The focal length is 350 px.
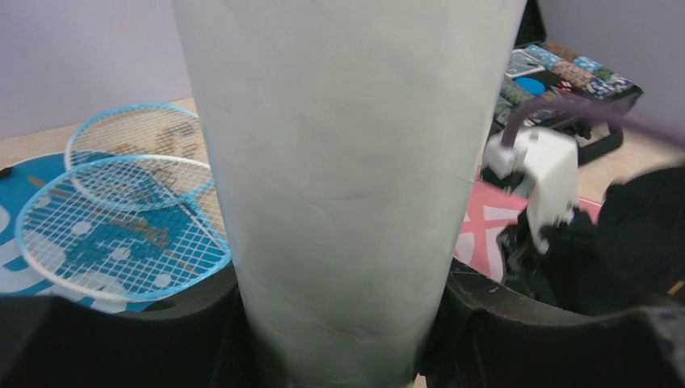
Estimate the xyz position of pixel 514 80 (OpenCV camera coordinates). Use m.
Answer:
(0.286, -0.196, 0.598)

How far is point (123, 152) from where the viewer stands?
48.6 cm

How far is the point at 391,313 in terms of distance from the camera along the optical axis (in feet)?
0.244

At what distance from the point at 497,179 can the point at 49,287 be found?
16.33 inches

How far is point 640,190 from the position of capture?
14.5 centimetres

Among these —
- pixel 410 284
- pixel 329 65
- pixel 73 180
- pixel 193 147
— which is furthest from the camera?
pixel 193 147

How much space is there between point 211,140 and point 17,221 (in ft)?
1.521

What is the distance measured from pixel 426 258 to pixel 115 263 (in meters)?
0.391

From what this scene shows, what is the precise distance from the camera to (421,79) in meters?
0.049

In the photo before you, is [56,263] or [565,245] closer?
[565,245]

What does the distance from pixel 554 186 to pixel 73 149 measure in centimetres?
57.7

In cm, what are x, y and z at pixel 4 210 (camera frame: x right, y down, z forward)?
(-39.3, 1.9, 39.4)

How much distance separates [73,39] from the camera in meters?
0.474

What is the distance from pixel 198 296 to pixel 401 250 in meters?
0.048

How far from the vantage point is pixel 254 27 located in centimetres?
4.6

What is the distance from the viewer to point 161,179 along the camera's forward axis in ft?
1.462

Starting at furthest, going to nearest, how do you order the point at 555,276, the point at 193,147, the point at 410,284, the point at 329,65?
the point at 193,147 → the point at 555,276 → the point at 410,284 → the point at 329,65

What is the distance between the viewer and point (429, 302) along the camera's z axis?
0.080 meters

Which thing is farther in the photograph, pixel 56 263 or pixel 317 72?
pixel 56 263

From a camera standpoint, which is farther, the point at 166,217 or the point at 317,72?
the point at 166,217

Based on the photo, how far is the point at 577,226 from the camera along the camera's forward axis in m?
0.239

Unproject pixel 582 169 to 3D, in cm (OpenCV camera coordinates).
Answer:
(36.1, -3.8, 53.2)

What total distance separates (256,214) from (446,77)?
3.9 cm
